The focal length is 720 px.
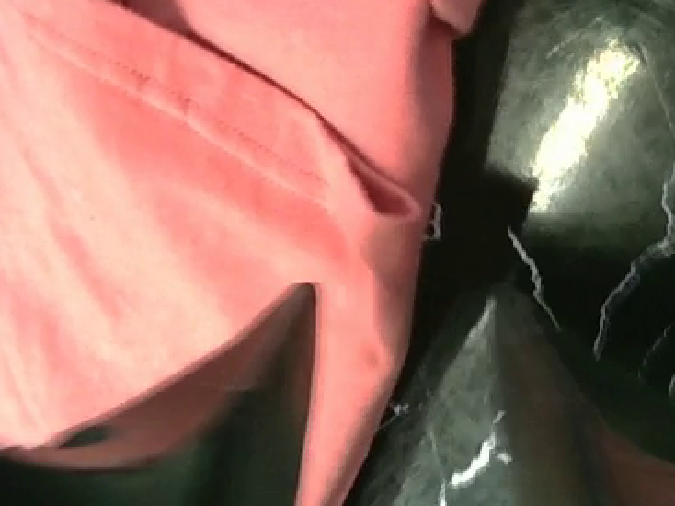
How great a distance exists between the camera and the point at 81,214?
22.5cm

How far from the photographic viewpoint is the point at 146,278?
209 millimetres

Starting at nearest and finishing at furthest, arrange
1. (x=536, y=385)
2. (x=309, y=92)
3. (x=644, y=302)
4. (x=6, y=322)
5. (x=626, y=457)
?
(x=626, y=457) < (x=536, y=385) < (x=644, y=302) < (x=309, y=92) < (x=6, y=322)

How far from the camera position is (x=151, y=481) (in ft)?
0.17

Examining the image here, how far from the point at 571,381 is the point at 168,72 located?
0.422ft

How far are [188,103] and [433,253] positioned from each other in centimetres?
7.1

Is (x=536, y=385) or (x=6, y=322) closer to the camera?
(x=536, y=385)

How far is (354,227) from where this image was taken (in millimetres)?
148

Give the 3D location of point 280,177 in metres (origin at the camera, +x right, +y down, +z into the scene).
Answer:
(-0.013, -0.017, 0.166)

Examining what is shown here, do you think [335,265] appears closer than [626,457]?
No

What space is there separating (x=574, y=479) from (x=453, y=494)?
0.360 ft

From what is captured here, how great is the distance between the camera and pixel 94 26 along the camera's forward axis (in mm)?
188

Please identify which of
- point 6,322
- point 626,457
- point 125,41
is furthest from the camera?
point 6,322

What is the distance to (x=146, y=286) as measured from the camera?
0.21m

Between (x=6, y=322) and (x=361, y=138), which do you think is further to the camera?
(x=6, y=322)

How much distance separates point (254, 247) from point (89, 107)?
0.207ft

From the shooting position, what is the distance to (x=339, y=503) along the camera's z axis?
0.599 feet

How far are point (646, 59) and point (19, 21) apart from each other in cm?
16.9

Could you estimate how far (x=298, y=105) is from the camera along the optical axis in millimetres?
155

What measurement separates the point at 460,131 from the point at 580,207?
3.1 centimetres

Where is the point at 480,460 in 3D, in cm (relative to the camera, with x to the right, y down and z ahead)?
(3.3, 4.7, 16.5)

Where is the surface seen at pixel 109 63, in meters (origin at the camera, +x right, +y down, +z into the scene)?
(-0.059, -0.049, 0.190)

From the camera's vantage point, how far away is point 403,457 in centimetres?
18.1
